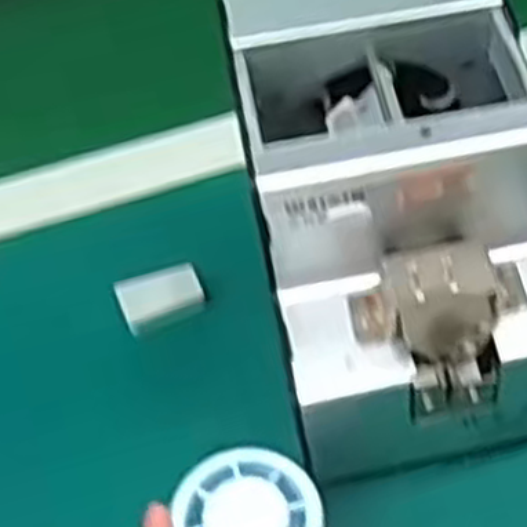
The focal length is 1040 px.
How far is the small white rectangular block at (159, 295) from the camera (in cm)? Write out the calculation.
Endpoints: (120, 311), (200, 279)
Physical size ≈ 4.3 cm
Size in pixels = sqrt((200 - 120)^2 + (311 - 279)^2) = 86 px
Distance = focal length * physical size / size in pixels = 1040 * 4.3 / 86 = 52.0 cm
